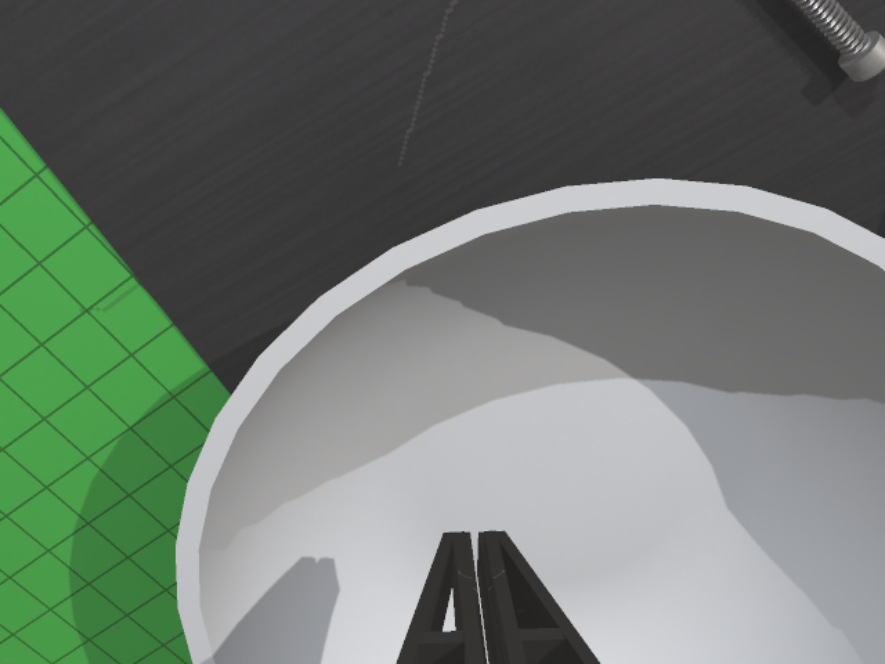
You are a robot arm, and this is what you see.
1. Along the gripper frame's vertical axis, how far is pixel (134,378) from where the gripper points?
7 mm up.
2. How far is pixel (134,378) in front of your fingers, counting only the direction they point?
About 37 mm.
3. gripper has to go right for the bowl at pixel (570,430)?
Yep.
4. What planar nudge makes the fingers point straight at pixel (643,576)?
35 mm to the right, 35 mm down.
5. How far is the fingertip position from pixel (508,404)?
About 35 mm.
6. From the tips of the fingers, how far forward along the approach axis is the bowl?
About 34 mm.
